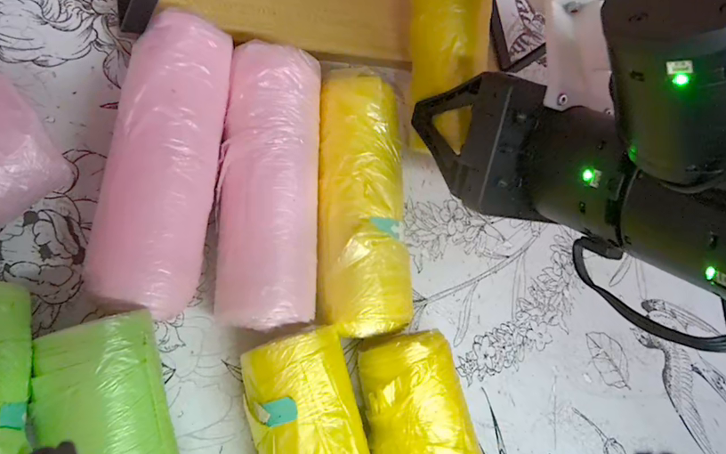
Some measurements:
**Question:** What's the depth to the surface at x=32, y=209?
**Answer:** approximately 28.9 cm

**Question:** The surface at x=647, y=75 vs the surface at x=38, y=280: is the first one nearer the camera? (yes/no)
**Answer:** yes

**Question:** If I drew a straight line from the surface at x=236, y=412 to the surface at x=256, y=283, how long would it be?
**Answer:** approximately 6.6 cm

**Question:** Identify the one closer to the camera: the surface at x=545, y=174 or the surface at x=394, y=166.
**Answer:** the surface at x=545, y=174

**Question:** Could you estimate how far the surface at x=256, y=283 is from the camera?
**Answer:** approximately 29.5 cm

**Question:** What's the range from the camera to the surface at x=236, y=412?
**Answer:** approximately 31.6 cm

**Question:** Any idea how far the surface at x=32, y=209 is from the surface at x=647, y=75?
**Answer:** approximately 27.2 cm

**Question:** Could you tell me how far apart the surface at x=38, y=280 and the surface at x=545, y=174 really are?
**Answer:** approximately 24.3 cm

